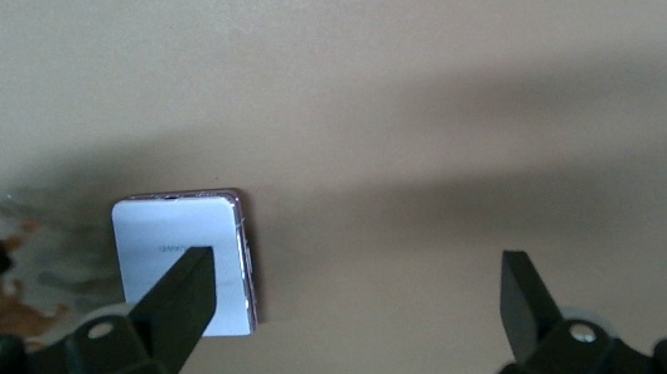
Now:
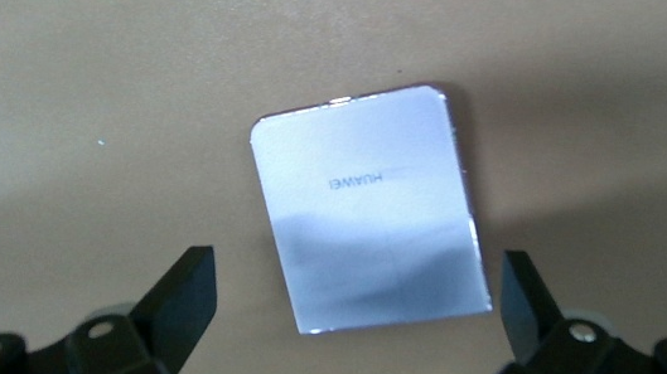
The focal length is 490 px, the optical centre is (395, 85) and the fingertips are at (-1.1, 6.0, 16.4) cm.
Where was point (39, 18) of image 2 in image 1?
out of view
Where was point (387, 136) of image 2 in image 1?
[196, 224]
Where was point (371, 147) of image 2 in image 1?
[186, 230]
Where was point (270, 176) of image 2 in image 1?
[122, 239]
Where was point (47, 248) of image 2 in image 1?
out of view
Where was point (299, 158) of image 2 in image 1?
[141, 230]
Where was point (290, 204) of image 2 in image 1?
[133, 258]
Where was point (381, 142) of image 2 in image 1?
[192, 228]
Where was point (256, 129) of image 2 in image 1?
[116, 207]
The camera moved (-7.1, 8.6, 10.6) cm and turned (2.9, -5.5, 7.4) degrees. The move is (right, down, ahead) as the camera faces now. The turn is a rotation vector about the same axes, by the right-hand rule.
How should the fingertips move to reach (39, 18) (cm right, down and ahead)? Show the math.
Match in image 1: out of view, so can't triangulate
Depth: about 20.4 cm
Right of the camera: about -15.0 cm
Down from the camera: about -2.8 cm
From the fingertips = (right, down, depth) - fingertips = (-15.0, -2.8, 20.4) - (-1.1, 6.0, 16.4) = (-13.9, -8.8, 4.0) cm
Between the fingers? no
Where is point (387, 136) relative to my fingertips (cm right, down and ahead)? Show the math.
Match in image 1: (196, 224)
Lens distortion: small
Corrected for the turn = (196, 224) rotated by (-2.9, 5.5, -7.4) degrees = (267, 268)
Parallax in y = 268 - 136 = 132 px
Pixels from centre = 268 - 85 = 183 px
Depth = (focal length * move down - pixels from centre * move ahead) / parallax = (490 * 8.6 - 183 * 10.6) / 132 = (4214 - 1939.8) / 132 = 2274.2 / 132 = 17.2 cm
Right of the camera = (x - centre x) * depth / focal length = (387 - 395) * 17.2 / 490 = -0.3 cm
Down from the camera = (y - centre y) * depth / focal length = (136 - 85) * 17.2 / 490 = 1.8 cm
From the fingertips = (right, down, depth) - fingertips = (-0.3, 1.8, 17.2) - (-1.1, 6.0, 16.4) = (0.8, -4.2, 0.8) cm
Between the fingers? no
